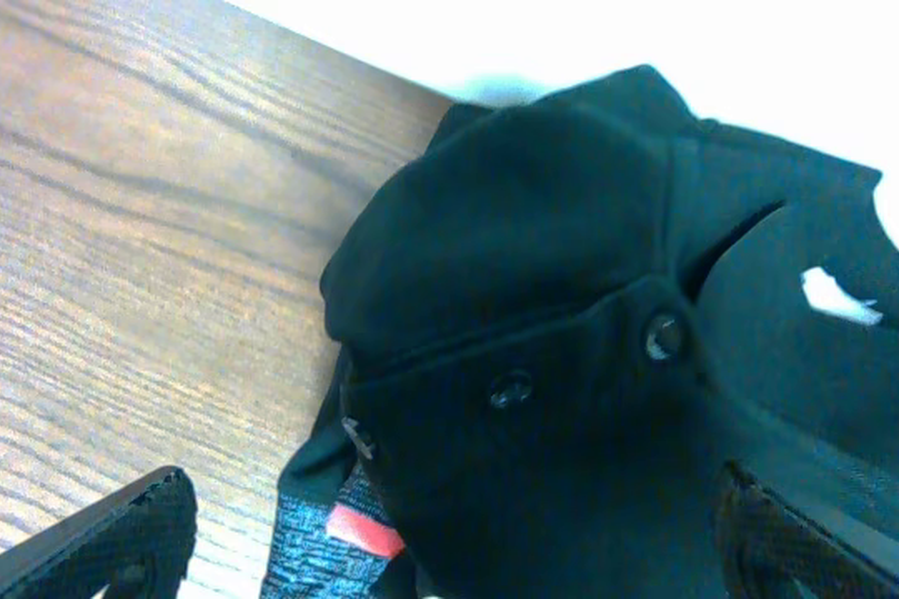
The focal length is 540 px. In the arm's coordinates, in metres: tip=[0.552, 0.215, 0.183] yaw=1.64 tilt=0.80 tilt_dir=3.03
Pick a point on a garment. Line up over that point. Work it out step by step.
Garment: pixel (525, 260)
Going straight down, the gripper lands at: (396, 488)
Error right in the picture ≈ 0.038 m
Error up in the picture ≈ 0.070 m
Picture right, in the arm's axes = (cos(yaw), sin(yaw)) = (cos(1.64), sin(1.64)) = (-0.069, 0.998)
Picture up, in the arm's axes = (-sin(yaw), cos(yaw)) = (-0.998, -0.069)
Move = error right × picture right + error up × picture up = 0.038 × (-0.069, 0.998) + 0.070 × (-0.998, -0.069) = (-0.072, 0.033) m
Goal = tip + move = (0.552, 0.215) + (-0.072, 0.033) = (0.480, 0.248) m
Length of the move = √((-0.072)² + 0.033²) = 0.079 m
Lined up already (within 0.02 m)? 0.079 ≥ 0.02, so no
